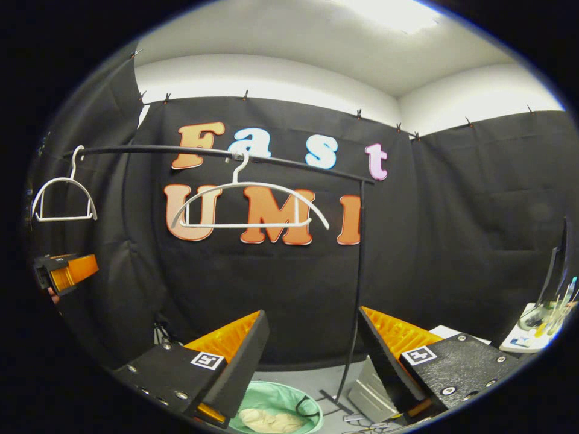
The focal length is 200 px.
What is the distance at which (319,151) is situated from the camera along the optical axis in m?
1.07

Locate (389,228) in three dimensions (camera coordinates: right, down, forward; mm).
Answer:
(670, 83, 1164)

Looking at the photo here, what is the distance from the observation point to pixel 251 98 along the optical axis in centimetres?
100.9

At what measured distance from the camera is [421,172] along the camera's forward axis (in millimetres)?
1214

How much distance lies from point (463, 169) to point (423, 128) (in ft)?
3.09

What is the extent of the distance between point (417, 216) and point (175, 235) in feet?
5.34

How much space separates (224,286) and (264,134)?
3.213 ft

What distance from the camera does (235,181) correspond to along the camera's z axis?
429mm

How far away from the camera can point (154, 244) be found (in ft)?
2.88

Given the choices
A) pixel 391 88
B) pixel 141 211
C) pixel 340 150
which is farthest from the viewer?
pixel 391 88

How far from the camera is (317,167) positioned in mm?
548

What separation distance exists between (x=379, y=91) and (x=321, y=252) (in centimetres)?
233.3

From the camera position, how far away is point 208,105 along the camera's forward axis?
3.140 ft

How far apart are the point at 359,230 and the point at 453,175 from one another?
2.764 feet

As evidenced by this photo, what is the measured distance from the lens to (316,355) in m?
0.98

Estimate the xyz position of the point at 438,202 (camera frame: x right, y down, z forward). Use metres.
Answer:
(1.061, -0.130, 1.073)

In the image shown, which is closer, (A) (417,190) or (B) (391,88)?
(A) (417,190)

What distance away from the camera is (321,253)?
1.04 metres

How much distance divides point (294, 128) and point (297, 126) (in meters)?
0.03

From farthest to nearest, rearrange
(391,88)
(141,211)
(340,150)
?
(391,88)
(340,150)
(141,211)

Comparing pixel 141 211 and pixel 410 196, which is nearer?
pixel 141 211

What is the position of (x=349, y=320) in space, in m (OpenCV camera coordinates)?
(0.369, 0.753, 1.024)

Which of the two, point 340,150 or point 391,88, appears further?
point 391,88
